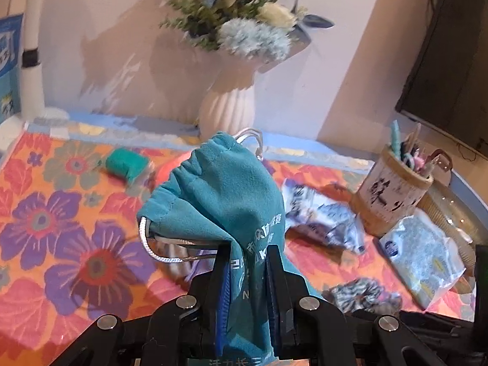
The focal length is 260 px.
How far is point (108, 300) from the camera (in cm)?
18.9
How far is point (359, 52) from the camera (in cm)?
46.2
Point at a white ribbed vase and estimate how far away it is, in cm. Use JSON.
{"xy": [229, 107], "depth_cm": 37.9}
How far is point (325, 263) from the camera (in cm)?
29.9
